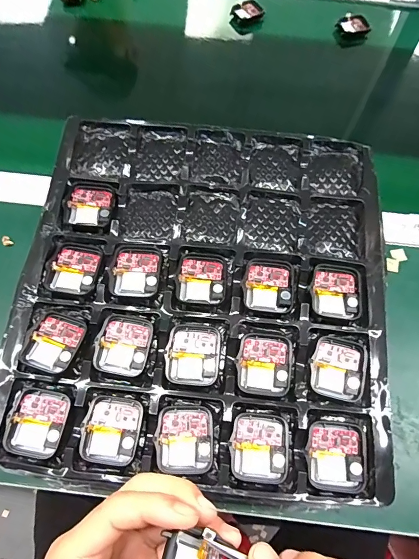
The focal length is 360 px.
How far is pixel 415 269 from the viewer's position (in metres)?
0.41

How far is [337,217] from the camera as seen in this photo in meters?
0.30

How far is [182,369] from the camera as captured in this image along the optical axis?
246 millimetres

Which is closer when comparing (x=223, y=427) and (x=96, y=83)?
(x=223, y=427)

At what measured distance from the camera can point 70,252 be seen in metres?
0.28

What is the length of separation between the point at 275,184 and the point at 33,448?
273 millimetres

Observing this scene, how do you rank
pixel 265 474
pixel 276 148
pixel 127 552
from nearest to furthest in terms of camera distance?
pixel 127 552, pixel 265 474, pixel 276 148

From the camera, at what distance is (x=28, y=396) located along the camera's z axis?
234mm

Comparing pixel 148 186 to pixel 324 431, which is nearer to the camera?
pixel 324 431

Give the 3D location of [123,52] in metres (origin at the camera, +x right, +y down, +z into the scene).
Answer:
(-0.264, -0.685, 1.183)

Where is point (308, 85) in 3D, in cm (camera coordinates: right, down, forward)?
(18.1, -34.8, 70.0)

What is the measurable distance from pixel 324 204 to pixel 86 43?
1.15m

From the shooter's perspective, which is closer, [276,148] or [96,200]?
[96,200]

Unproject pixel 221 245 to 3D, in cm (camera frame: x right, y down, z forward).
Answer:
(1.0, -2.5, 28.8)

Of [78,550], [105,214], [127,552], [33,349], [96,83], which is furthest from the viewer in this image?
[96,83]

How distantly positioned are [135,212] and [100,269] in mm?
60

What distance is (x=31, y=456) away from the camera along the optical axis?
0.22 metres

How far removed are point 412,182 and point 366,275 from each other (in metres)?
0.29

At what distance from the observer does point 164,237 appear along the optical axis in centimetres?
29.1

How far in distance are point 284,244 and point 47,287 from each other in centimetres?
18.5

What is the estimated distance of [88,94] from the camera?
1250 mm

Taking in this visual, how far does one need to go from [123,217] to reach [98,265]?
0.161 feet

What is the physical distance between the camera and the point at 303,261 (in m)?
0.27
